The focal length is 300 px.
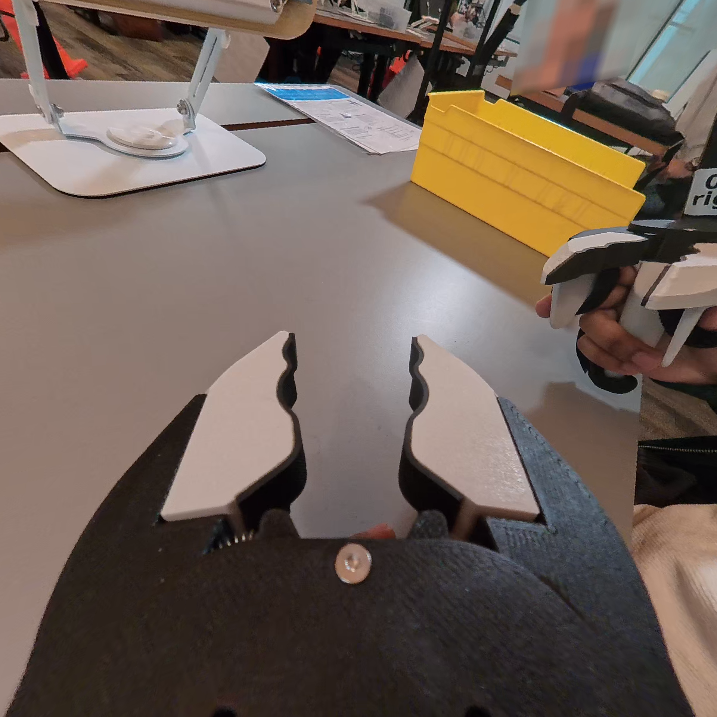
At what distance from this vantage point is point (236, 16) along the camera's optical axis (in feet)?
0.823

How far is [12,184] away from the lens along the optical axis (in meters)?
0.252

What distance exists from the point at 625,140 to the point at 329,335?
5.687 feet

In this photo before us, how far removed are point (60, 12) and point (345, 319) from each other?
4.935m

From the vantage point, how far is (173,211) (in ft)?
0.919

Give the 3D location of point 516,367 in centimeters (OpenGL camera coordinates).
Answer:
(13.8, -0.8, -26.3)

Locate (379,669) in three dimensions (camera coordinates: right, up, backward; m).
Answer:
(0.003, -0.041, -0.040)

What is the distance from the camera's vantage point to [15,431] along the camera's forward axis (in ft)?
0.482

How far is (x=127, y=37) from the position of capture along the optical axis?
9.340 feet

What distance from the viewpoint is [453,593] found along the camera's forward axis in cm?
4.7

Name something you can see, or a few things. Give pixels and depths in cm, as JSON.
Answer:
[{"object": "grey table", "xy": [194, 271], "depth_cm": 24.0}]

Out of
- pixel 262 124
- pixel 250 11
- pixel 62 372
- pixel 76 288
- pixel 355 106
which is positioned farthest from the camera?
pixel 355 106

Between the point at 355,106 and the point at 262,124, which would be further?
the point at 355,106

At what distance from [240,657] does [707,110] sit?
1.991 metres

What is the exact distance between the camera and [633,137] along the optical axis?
3.976 ft

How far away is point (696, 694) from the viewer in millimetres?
161

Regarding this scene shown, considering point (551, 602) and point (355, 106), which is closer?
point (551, 602)

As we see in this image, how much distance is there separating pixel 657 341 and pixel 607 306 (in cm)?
3.8
